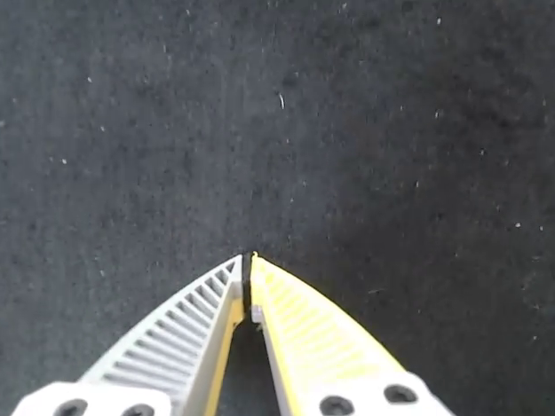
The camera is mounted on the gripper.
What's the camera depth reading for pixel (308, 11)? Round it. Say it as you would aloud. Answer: fifteen centimetres
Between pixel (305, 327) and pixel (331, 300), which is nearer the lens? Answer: pixel (305, 327)
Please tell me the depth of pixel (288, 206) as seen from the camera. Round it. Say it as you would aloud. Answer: fourteen centimetres
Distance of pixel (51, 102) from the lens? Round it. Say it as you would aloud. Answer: fourteen centimetres
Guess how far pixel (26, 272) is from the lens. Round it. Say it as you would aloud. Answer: thirteen centimetres
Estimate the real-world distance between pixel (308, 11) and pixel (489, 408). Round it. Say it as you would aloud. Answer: fifteen centimetres
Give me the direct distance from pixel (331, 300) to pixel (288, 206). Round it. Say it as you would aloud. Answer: four centimetres
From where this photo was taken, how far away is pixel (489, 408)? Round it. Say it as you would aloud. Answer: thirteen centimetres
